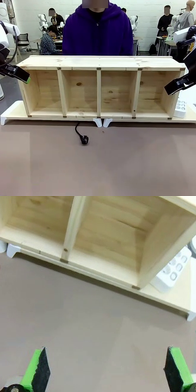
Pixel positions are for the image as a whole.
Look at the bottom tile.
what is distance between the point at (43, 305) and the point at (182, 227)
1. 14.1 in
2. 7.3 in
1
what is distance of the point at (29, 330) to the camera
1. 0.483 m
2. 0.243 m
1
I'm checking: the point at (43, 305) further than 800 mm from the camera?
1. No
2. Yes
1
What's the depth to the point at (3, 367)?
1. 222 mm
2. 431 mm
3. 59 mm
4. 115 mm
2
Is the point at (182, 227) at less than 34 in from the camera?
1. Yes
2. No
1
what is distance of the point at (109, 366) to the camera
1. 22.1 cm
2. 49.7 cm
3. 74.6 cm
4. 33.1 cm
2
